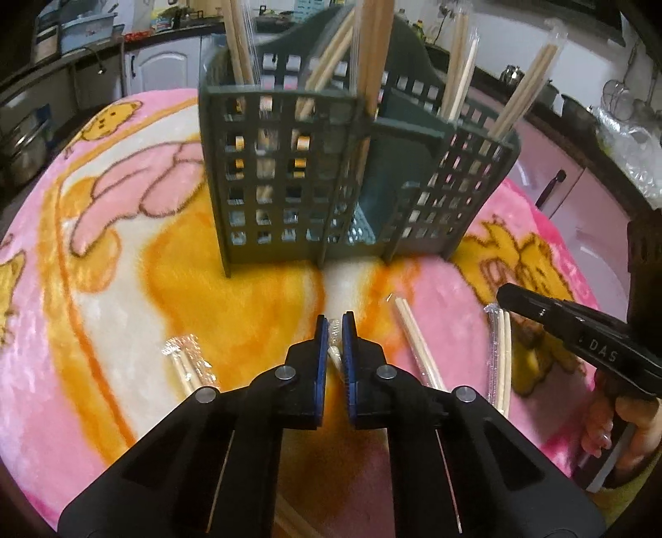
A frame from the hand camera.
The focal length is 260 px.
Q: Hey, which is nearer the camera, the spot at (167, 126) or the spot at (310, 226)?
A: the spot at (310, 226)
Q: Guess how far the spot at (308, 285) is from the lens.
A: approx. 0.152 meters
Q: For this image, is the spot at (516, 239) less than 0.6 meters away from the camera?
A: yes
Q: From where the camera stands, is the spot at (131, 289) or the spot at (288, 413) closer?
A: the spot at (288, 413)
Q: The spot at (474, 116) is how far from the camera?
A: approx. 0.143 meters
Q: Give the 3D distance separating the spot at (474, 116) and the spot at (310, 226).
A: approx. 0.146 meters
